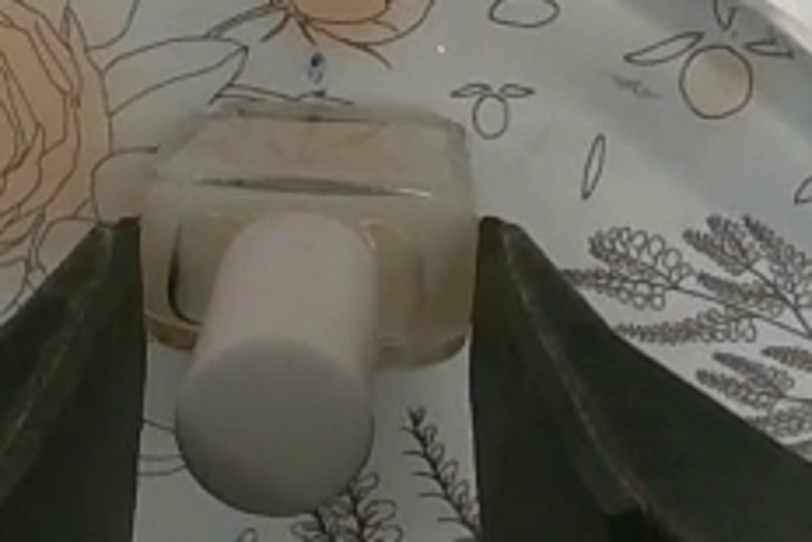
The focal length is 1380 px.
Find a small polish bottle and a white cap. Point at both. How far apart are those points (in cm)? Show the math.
Small polish bottle: pixel (306, 239), depth ≈ 13.3 cm
White cap: pixel (274, 400), depth ≈ 11.7 cm
Offset across the image ≈ 1.2 cm
Depth offset = 13.3 − 11.7 = 1.6 cm
Straight-line distance = √(offset across the image² + depth offset²) = √(1.2² + 1.6²) = 2.0 cm
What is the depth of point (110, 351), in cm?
11.2
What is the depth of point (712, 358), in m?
0.177
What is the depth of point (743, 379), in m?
0.177
